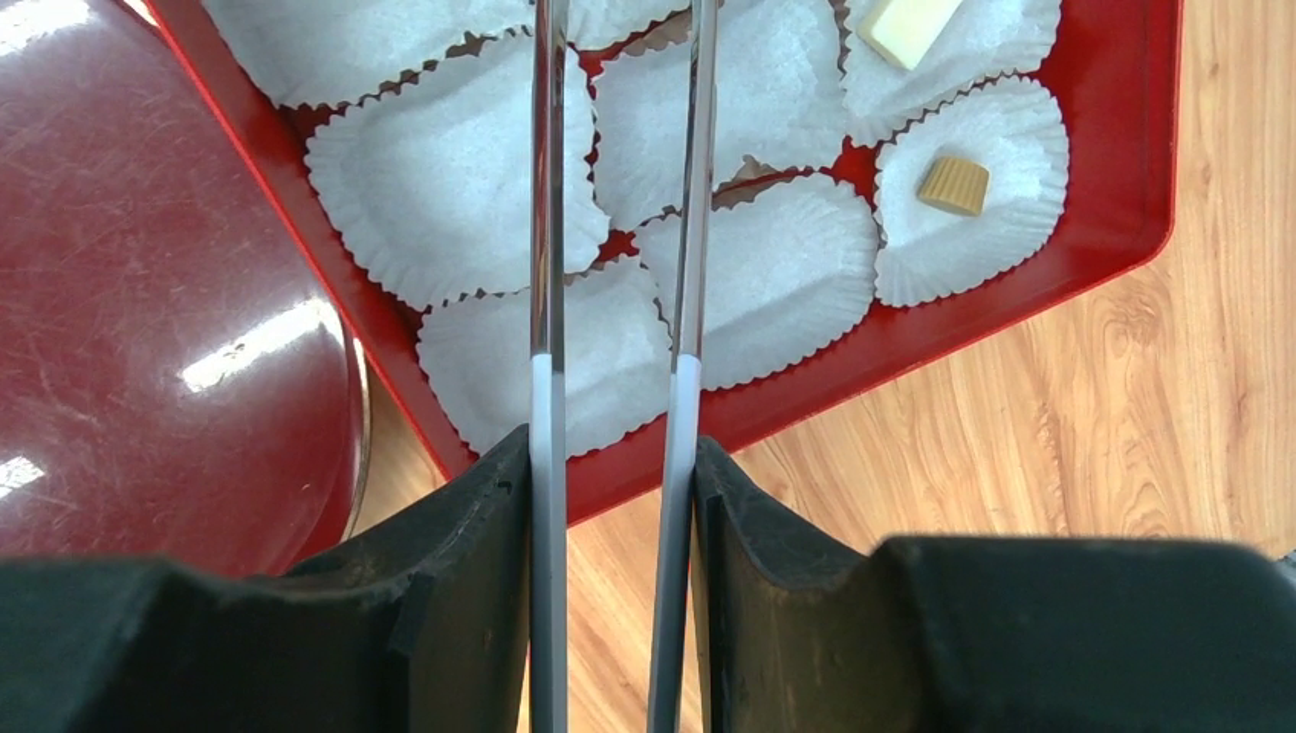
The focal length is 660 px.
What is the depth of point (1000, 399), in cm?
31.1
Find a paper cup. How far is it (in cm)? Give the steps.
Pixel: (997, 129)
Endpoints: (938, 110), (993, 276)
Size in the image = √((993 − 938)² + (276 − 110)²) = 175 px
Physical size ≈ 6.6 cm
Distance from the camera = focal length × physical size / size in the image = 660 × 6.6 / 175 = 24.9 cm
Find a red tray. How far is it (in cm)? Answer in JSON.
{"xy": [1108, 72], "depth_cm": 21.4}
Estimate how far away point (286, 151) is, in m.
0.18
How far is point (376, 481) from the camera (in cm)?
25.5
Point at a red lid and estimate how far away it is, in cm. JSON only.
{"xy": [182, 381], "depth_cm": 21.8}
